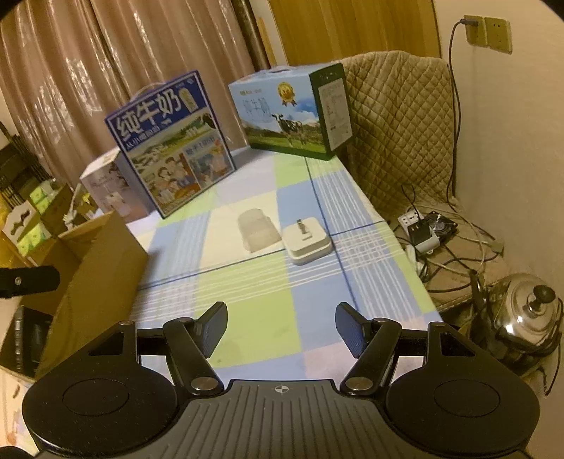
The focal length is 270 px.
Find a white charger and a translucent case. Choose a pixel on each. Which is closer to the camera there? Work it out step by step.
White charger: pixel (307, 244), depth ≈ 36.7 cm
Translucent case: pixel (257, 230), depth ≈ 45.1 cm
Compare the depths: 36.7 < 45.1
Closer to the camera: white charger
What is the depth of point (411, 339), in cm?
8.1
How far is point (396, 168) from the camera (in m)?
0.757
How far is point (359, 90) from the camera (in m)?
0.612
